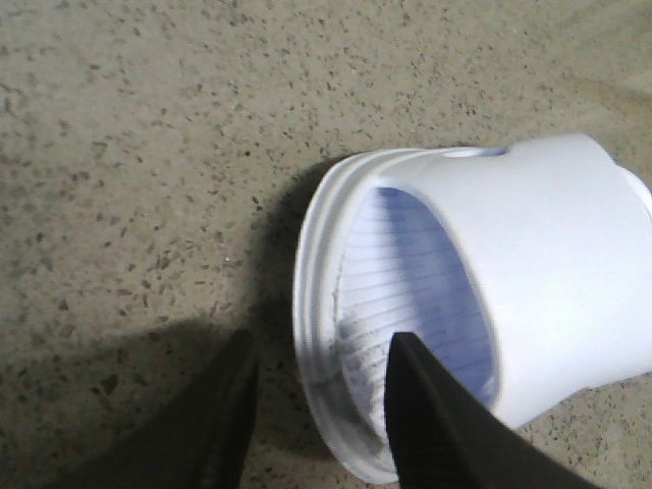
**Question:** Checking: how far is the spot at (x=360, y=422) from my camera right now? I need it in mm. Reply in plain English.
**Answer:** Roughly 126 millimeters.

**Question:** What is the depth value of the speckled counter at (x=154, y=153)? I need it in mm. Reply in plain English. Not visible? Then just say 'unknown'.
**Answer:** Depth: 139 millimeters.

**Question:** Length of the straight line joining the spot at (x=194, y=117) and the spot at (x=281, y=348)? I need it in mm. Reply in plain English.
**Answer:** 73 millimeters

